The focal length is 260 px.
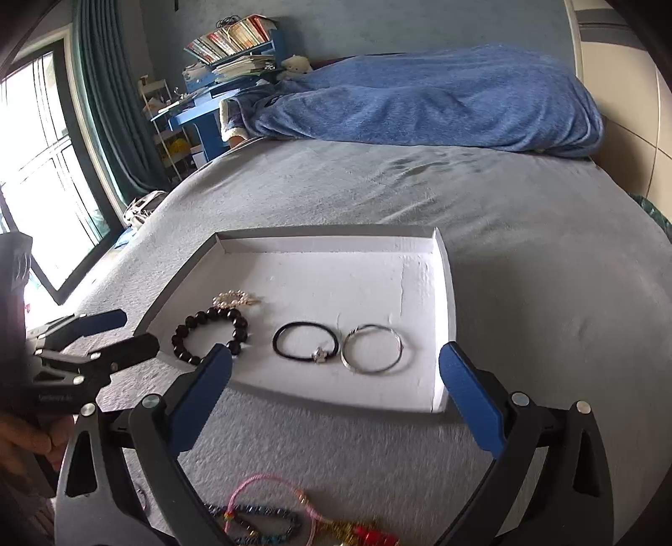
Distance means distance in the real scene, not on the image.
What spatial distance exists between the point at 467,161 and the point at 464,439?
1.874ft

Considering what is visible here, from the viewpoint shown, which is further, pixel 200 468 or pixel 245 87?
pixel 245 87

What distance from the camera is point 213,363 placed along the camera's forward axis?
0.09m

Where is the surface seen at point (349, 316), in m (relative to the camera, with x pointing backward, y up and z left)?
(-0.233, -0.037, -0.015)

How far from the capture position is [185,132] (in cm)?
167.3

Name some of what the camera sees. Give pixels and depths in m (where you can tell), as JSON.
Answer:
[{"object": "black bead bracelet", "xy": [208, 334]}, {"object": "shallow white tray", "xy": [445, 286], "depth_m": 0.197}, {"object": "silver hoop", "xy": [372, 349]}, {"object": "blue blanket", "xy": [420, 101], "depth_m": 0.624}, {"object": "black hair tie", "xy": [305, 340]}, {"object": "window", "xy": [37, 202]}]

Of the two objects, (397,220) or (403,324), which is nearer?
(403,324)

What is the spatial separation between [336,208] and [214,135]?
176.4 centimetres

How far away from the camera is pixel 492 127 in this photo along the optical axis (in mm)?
554

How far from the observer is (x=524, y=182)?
1.284ft

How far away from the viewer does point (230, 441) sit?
15.8cm

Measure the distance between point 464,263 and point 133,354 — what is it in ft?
1.02

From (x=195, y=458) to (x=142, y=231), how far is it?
0.55 metres

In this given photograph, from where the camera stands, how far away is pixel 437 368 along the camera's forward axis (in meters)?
0.17

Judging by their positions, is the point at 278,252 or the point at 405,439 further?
the point at 278,252

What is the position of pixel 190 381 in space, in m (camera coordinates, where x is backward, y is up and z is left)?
(-0.077, -0.038, 0.051)

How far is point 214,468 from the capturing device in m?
0.14

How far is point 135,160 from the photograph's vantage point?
4.464 ft
